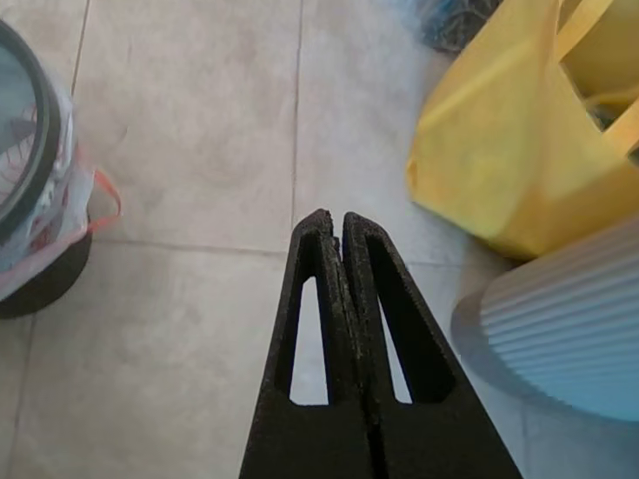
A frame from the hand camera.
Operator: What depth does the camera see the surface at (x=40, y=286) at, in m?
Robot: About 0.580 m
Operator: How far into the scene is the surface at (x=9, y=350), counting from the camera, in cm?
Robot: About 62.3 cm
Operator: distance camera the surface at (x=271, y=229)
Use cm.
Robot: About 72.2 cm
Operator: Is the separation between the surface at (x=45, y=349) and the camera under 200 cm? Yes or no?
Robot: Yes
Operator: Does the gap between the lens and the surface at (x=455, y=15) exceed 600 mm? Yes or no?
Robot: Yes
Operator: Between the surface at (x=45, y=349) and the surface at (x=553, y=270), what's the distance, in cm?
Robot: About 55.7 cm
